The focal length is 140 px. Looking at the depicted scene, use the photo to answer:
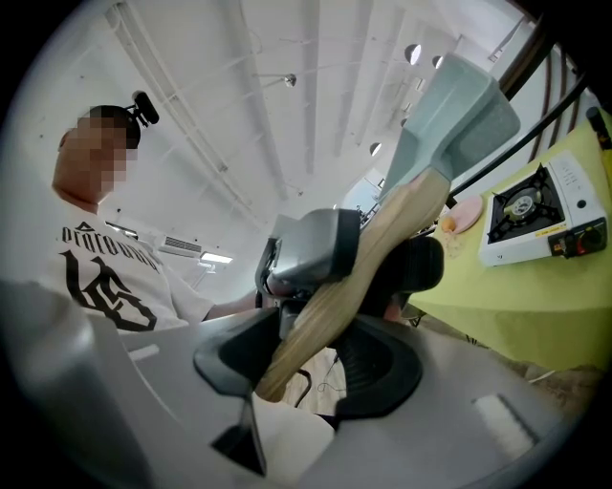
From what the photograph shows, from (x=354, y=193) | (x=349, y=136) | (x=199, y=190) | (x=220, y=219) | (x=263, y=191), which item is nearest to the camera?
(x=199, y=190)

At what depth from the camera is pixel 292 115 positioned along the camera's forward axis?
279.5 centimetres

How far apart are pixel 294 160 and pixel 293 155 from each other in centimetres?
25.0

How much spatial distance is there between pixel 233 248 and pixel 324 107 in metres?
5.126

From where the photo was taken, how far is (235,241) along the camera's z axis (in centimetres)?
433.5

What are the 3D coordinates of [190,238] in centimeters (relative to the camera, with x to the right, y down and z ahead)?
(-264.6, 2.6, 274.2)

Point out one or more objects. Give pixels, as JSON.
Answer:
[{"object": "pan", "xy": [449, 116]}, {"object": "handle", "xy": [330, 301]}]

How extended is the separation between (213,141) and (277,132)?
1580 millimetres

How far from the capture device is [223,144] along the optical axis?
2.108 meters

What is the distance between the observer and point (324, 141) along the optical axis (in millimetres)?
4490

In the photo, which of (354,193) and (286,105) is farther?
(354,193)

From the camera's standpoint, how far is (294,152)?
3.920 metres

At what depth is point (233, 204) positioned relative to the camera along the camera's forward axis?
3084 mm

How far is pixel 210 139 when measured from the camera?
5.514 feet

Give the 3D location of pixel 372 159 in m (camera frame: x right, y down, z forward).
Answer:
(2.959, -3.534, 5.807)

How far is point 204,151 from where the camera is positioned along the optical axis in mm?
1693

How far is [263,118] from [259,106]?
274 mm

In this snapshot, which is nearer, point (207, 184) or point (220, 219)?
point (207, 184)
